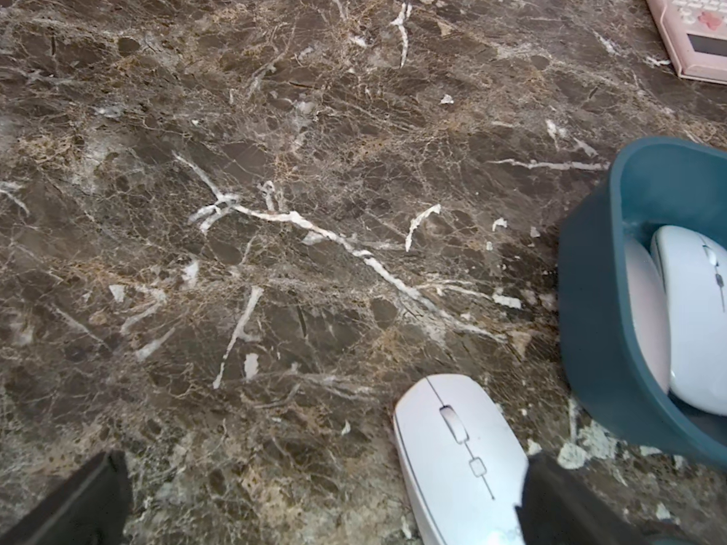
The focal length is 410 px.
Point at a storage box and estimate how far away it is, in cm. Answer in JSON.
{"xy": [705, 196], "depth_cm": 26.1}
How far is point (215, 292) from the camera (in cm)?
23.3
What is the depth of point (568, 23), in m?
0.373
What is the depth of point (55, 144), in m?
0.257
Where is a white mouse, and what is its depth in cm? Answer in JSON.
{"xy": [710, 296], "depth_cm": 24.2}
